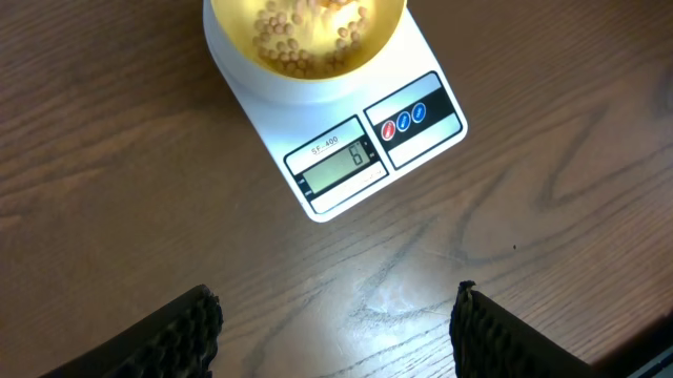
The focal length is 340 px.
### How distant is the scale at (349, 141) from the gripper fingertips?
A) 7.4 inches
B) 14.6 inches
A

